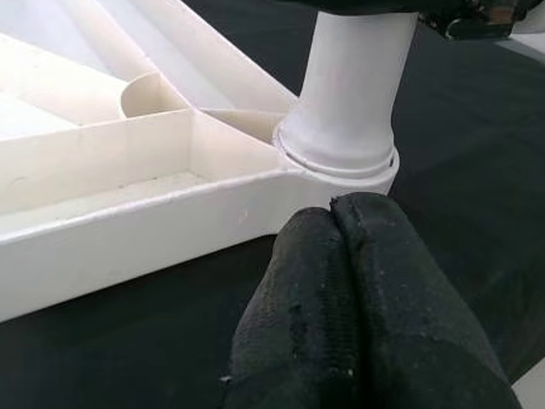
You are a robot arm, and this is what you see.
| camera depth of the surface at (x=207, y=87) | 31 cm. |
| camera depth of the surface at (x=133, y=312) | 18 cm. |
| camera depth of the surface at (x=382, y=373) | 6 cm. |
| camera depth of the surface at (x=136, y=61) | 28 cm. |
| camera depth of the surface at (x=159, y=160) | 22 cm. |
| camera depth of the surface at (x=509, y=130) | 34 cm. |
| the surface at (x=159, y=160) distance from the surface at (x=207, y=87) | 10 cm. |
